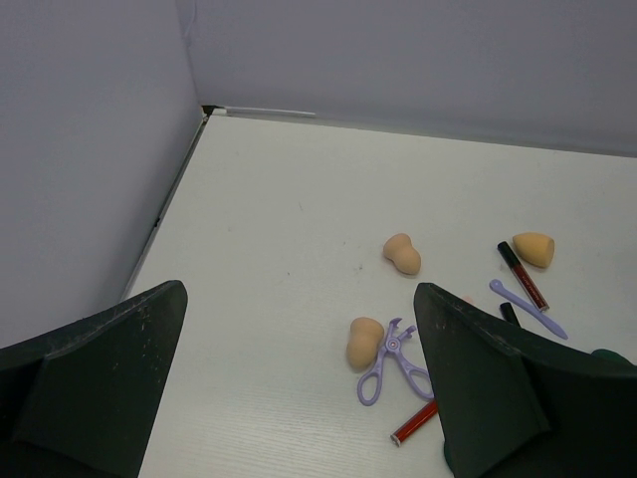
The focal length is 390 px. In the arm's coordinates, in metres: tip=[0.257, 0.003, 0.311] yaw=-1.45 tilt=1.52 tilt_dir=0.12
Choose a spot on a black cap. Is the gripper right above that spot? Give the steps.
Black cap: at (508, 253)
Where the gripper would land: (306, 440)
Gap right in the image: about 0.265 m
Gap up in the image: about 0.223 m
Image right, in the arm's axes = (cos(yaw), sin(yaw)) = (cos(-1.45), sin(-1.45)) = (0.121, -0.993)
Image up, in the arm's axes = (-sin(yaw), cos(yaw)) = (0.993, 0.121)
Move = gap right * image right + gap up * image up = 0.265 * (0.121, -0.993) + 0.223 * (0.993, 0.121) = (0.254, -0.236) m
New position = tip + move = (0.257, 0.003) + (0.254, -0.236) = (0.511, -0.233) m
Distance to move = sqrt(0.254^2 + (-0.236)^2) = 0.347 m
Lined up (within 0.02 m)? 0.347 >= 0.02, so no
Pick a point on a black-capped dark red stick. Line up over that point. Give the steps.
Black-capped dark red stick: at (401, 435)
Where the gripper would land: (306, 440)
Gap right in the image: about 0.095 m
Gap up in the image: about 0.003 m
Image right, in the arm's axes = (cos(yaw), sin(yaw)) = (cos(-1.45), sin(-1.45)) = (0.121, -0.993)
Image up, in the arm's axes = (-sin(yaw), cos(yaw)) = (0.993, 0.121)
Move = gap right * image right + gap up * image up = 0.095 * (0.121, -0.993) + 0.003 * (0.993, 0.121) = (0.014, -0.094) m
New position = tip + move = (0.257, 0.003) + (0.014, -0.094) = (0.271, -0.091) m
Distance to move = sqrt(0.014^2 + (-0.094)^2) = 0.095 m
Lined up before the move (within 0.02 m)? 0.095 >= 0.02, so no
